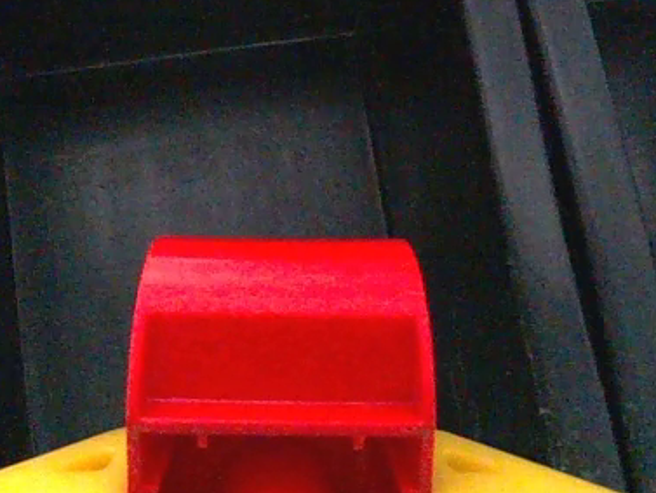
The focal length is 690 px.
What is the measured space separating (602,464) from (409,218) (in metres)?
0.076

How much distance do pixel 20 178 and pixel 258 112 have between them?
0.066m

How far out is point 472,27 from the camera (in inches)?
4.41

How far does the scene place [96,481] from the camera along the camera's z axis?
7.3 cm

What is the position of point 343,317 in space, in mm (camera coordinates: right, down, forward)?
(1, 7, 72)

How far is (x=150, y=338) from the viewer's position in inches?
2.76

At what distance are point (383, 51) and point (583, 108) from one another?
6.6 centimetres

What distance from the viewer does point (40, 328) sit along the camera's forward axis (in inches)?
6.73

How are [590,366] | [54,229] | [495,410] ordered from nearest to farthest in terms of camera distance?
[590,366] → [495,410] → [54,229]

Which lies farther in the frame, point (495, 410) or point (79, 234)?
point (79, 234)

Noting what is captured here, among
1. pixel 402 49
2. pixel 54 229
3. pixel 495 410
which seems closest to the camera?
pixel 495 410

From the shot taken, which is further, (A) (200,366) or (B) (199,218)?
(B) (199,218)

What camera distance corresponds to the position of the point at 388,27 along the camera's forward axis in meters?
0.155

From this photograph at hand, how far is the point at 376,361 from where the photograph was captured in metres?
0.072

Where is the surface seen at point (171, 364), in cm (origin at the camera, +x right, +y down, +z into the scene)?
(-1.6, 1.2, 7.0)

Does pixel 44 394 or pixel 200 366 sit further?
pixel 44 394

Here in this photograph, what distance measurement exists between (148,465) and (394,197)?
11.9cm

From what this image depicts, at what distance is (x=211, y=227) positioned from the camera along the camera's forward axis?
0.179 meters

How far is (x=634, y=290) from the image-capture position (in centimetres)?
10.8

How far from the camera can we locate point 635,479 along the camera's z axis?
105 mm

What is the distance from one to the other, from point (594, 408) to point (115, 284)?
4.63 inches

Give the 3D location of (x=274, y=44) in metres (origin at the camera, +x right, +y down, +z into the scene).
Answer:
(-0.015, -0.056, 0.186)

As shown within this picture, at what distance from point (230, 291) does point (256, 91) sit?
122 millimetres
